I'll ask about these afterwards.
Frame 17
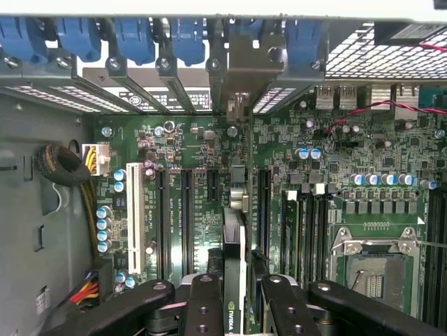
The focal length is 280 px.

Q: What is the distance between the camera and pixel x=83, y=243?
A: 21.4 cm
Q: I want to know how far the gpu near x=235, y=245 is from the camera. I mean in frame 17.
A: 13.2 cm
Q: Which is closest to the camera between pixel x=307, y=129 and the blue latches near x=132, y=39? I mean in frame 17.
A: the blue latches near x=132, y=39
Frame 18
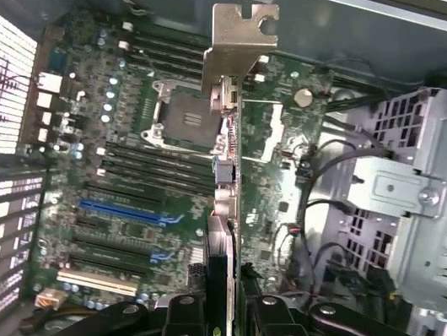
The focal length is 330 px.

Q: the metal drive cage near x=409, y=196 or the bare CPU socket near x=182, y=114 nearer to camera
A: the metal drive cage
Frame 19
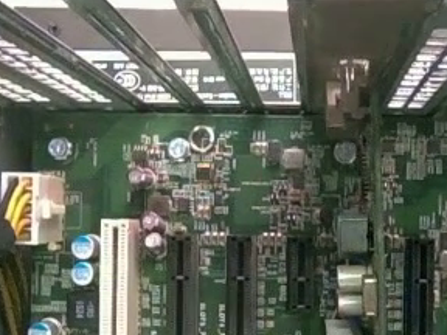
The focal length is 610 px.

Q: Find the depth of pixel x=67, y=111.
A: 22.8 cm
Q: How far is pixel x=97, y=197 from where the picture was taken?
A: 22.5 cm
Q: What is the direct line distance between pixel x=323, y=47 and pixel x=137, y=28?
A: 4.0 cm
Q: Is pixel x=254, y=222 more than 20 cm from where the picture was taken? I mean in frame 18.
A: yes
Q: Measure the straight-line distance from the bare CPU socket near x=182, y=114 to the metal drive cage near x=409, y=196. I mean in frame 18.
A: 23.7 cm
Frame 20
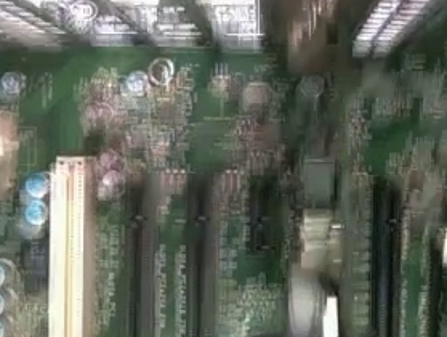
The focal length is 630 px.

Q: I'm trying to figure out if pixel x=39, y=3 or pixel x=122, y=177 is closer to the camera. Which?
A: pixel x=39, y=3
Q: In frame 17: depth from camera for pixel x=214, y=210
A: 22.5 cm
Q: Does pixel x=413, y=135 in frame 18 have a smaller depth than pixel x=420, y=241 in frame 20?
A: no
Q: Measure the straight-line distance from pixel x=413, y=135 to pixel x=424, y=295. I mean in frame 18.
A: 14.6 cm
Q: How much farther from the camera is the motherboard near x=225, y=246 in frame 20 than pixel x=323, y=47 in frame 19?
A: 7.4 cm
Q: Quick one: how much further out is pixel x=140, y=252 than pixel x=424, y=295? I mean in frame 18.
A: 6.3 cm
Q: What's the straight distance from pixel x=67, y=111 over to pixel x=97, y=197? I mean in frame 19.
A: 3.2 cm
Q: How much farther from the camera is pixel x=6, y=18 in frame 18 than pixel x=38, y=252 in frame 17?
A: 9.8 cm
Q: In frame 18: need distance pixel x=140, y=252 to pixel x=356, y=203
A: 22.9 cm
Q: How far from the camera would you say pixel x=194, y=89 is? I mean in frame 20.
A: 21.5 cm
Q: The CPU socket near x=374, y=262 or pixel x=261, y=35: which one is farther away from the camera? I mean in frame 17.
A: the CPU socket near x=374, y=262
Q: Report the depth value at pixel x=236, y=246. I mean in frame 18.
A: 13.7 cm
